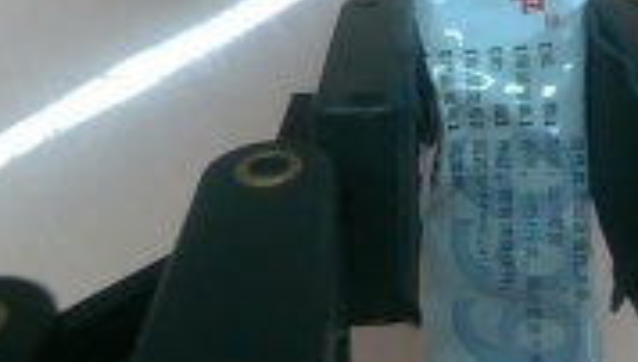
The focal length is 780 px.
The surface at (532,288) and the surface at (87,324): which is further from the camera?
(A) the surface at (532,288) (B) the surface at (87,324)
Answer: (A)
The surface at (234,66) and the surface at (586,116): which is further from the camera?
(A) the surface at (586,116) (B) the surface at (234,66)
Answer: (B)
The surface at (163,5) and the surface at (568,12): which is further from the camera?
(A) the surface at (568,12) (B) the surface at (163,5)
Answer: (B)
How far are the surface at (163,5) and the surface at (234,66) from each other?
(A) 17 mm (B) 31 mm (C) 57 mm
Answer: (A)
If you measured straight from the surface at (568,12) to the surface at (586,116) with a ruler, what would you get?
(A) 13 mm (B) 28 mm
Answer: (A)
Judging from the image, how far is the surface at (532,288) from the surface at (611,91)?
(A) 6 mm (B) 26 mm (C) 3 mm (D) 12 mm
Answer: (B)
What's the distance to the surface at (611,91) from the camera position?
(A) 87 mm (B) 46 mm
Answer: (A)
